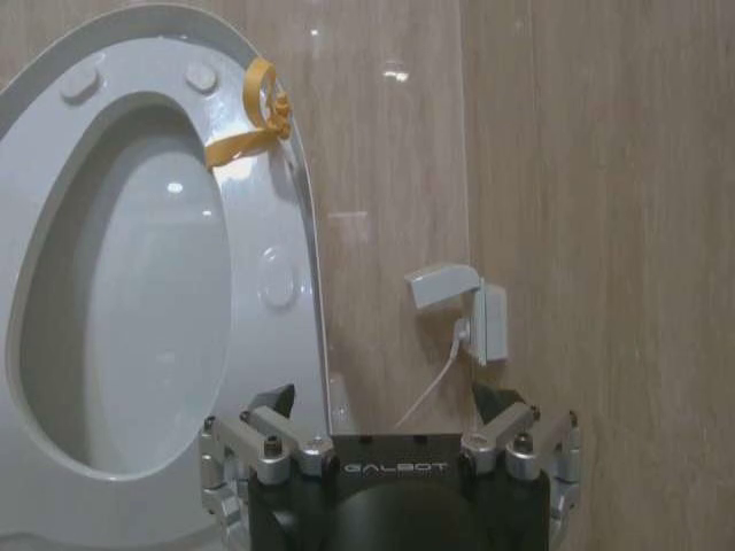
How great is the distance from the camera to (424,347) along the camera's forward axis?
0.74 meters

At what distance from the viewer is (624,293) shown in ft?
1.24

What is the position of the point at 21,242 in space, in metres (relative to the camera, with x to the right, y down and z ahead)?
(-0.340, -0.028, 0.359)

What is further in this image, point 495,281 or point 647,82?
point 495,281

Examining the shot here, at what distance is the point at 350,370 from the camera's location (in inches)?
28.53

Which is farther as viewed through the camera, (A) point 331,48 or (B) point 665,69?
(A) point 331,48

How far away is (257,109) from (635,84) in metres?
0.36

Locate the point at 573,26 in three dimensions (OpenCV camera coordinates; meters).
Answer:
(0.238, -0.223, 0.428)

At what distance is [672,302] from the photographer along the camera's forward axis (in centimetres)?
32.6

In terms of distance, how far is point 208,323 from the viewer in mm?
408

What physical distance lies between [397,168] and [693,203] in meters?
0.51

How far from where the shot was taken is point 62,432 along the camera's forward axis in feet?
1.18

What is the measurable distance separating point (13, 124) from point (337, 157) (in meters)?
0.47

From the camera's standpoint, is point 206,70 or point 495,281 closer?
point 206,70

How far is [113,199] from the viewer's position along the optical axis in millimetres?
414

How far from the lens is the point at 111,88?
404mm

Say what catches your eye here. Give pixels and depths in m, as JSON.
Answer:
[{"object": "lid", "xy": [115, 309], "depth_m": 0.401}]

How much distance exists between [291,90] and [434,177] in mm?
316
